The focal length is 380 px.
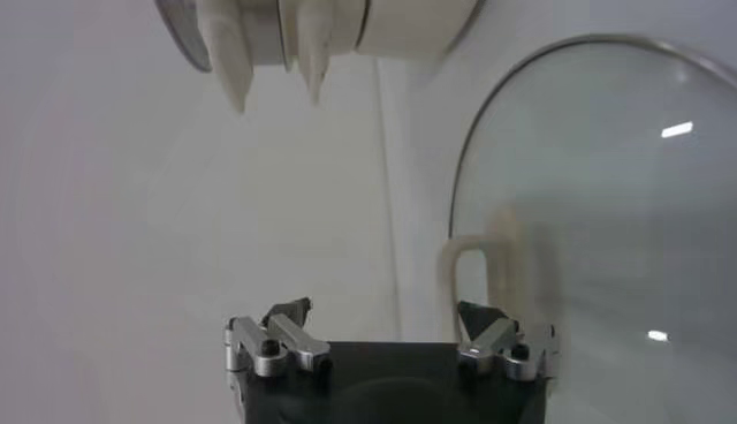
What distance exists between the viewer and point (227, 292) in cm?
58.4

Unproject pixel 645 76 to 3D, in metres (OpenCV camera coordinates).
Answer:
(0.127, -0.063, 0.173)

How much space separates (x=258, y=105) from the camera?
23.43 inches

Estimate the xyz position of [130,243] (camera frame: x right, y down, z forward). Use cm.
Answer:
(-35.9, 4.5, 56.3)

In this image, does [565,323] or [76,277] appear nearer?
[565,323]

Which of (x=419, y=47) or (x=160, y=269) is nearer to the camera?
(x=419, y=47)

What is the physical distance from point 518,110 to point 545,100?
2.8 centimetres

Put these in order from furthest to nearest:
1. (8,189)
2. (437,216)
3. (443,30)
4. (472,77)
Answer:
(8,189) → (437,216) → (472,77) → (443,30)

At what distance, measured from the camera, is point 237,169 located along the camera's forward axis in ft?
1.932

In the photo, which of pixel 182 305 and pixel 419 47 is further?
pixel 182 305

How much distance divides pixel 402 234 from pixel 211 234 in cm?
29.3

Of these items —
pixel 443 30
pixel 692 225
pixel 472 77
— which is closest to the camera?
pixel 692 225

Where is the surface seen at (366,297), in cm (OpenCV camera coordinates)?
(-0.6, 13.7, 61.7)

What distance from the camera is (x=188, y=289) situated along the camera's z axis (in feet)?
1.886

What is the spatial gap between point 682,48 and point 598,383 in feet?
0.593

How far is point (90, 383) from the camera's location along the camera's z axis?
0.552 m

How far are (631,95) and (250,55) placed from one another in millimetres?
232

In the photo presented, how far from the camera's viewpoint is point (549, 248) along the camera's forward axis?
0.819 ft

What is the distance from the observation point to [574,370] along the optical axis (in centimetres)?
23.9

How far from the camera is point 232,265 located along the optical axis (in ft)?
1.921

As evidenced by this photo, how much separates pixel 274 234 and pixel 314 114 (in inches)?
7.93

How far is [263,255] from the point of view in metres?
0.593

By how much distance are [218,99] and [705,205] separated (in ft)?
1.954
